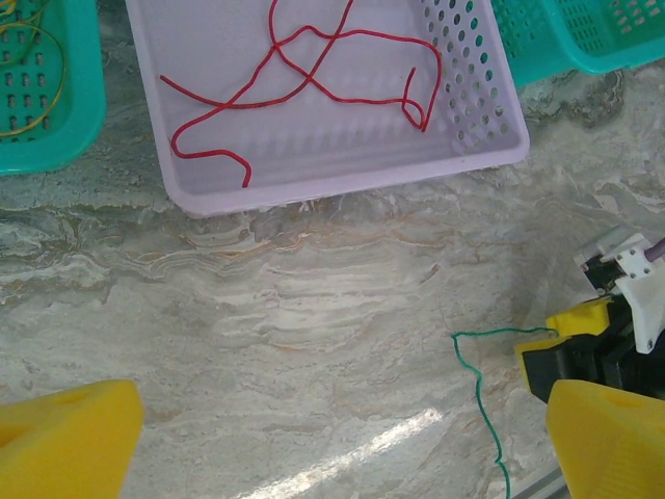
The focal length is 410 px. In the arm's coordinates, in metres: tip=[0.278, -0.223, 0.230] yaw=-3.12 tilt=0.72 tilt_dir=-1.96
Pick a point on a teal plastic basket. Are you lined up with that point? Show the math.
Teal plastic basket: pixel (72, 135)
Going straight down, the gripper lands at: (245, 356)
Error right in the picture ≈ -0.093 m
Error up in the picture ≈ 0.103 m
Picture right, in the arm's axes = (cos(yaw), sin(yaw)) = (cos(-3.12), sin(-3.12)) = (-1.000, -0.022)
Picture up, in the arm's axes = (-sin(yaw), cos(yaw)) = (0.022, -1.000)
Move = error right × picture right + error up × picture up = -0.093 × (-1.000, -0.022) + 0.103 × (0.022, -1.000) = (0.095, -0.101) m
Target = tip + move = (0.278, -0.223) + (0.095, -0.101) = (0.373, -0.324) m
Length of the move = √(0.095² + (-0.101)²) = 0.139 m
Lined up (within 0.02 m)? 0.139 ≥ 0.02, so no
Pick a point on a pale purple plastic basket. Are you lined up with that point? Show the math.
Pale purple plastic basket: pixel (343, 182)
Going straight down, the gripper lands at: (245, 356)
Error right in the picture ≈ 0.045 m
Error up in the picture ≈ 0.106 m
Picture right, in the arm's axes = (cos(yaw), sin(yaw)) = (cos(-3.12), sin(-3.12)) = (-1.000, -0.022)
Picture up, in the arm's axes = (-sin(yaw), cos(yaw)) = (0.022, -1.000)
Move = error right × picture right + error up × picture up = 0.045 × (-1.000, -0.022) + 0.106 × (0.022, -1.000) = (-0.043, -0.107) m
Target = tip + move = (0.278, -0.223) + (-0.043, -0.107) = (0.235, -0.330) m
Length of the move = √((-0.043)² + (-0.107)²) = 0.115 m
Lined up (within 0.02 m)? 0.115 ≥ 0.02, so no
